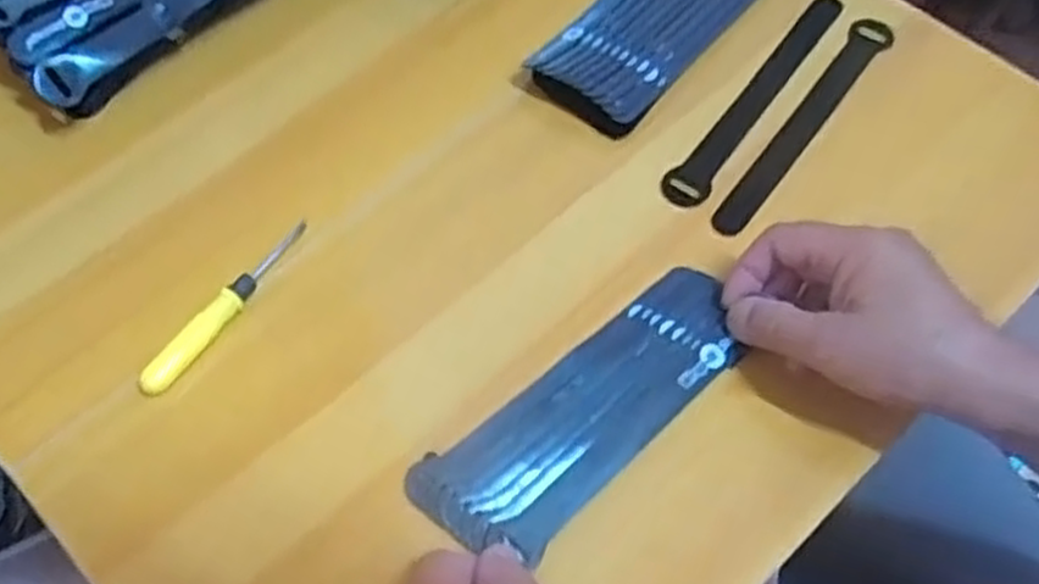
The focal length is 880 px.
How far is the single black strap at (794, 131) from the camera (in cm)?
52.8
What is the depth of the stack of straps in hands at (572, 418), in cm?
45.4
